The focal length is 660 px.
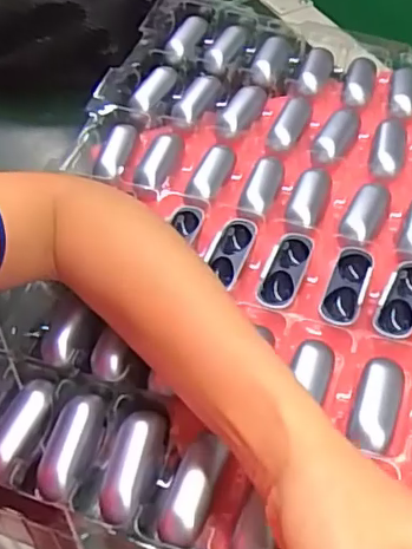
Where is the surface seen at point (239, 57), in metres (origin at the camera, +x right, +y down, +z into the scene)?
(0.027, -0.177, 0.527)

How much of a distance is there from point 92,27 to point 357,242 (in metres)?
0.295

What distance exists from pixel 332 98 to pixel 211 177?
0.127m

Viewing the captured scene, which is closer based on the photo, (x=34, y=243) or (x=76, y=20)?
(x=34, y=243)

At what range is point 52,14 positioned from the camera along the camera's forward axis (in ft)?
1.780

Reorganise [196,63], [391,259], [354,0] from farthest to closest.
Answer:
[354,0] → [196,63] → [391,259]

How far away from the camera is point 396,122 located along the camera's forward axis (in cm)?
49.6

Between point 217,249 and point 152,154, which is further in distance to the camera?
point 152,154

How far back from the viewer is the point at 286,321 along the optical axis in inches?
15.32

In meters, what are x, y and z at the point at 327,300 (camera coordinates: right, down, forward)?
(0.072, 0.015, 0.395)

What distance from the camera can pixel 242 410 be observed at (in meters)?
0.280

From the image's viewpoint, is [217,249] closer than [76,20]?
Yes

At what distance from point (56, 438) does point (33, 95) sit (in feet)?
1.119

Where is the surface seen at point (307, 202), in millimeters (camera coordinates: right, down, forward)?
(68, -48, 437)

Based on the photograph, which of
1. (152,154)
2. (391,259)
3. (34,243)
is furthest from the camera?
(152,154)

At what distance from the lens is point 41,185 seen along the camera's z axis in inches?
14.79

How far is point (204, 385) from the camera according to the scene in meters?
0.301

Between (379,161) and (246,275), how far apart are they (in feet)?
0.456

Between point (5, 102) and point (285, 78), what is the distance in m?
0.257

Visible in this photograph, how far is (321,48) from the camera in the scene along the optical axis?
55.2 cm

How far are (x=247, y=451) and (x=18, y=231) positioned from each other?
17.5 centimetres

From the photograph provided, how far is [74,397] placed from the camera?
38.6 centimetres

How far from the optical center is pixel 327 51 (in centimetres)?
54.7
